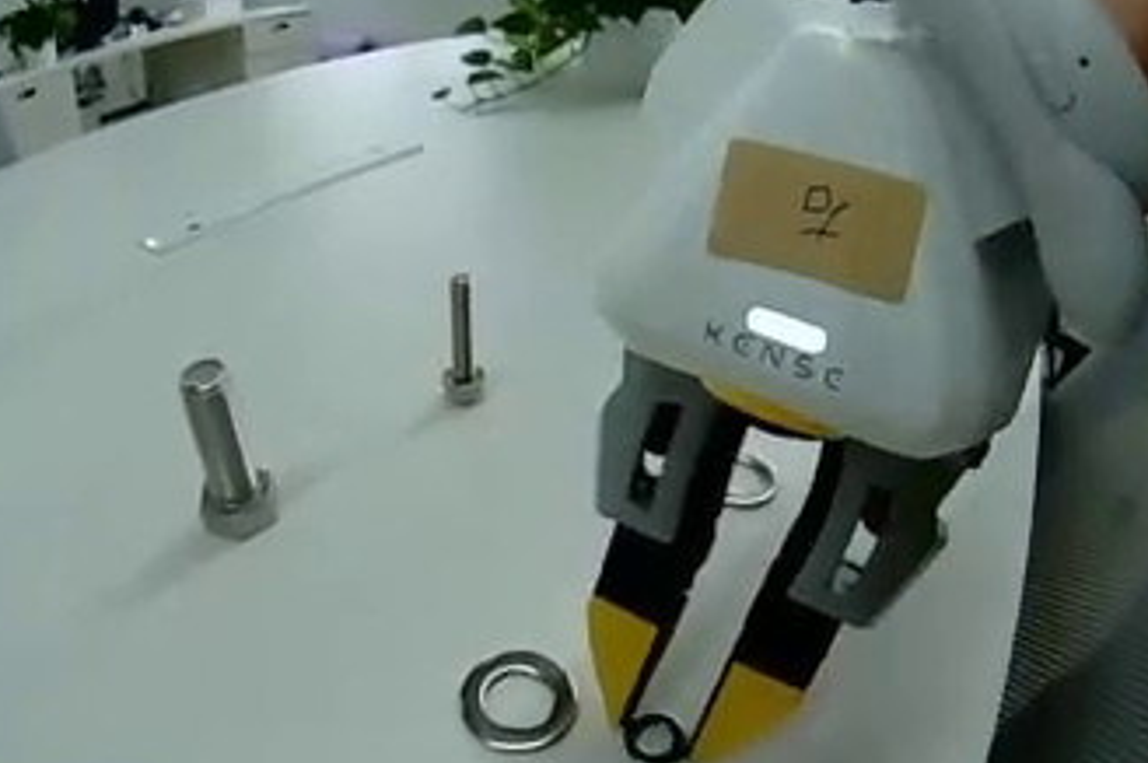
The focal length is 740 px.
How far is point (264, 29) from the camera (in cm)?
272.7
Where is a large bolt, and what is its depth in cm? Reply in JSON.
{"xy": [236, 495], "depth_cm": 27.0}
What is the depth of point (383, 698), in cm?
22.3
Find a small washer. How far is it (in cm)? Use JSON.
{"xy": [509, 740], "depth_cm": 21.1}
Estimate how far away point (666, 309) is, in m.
0.090
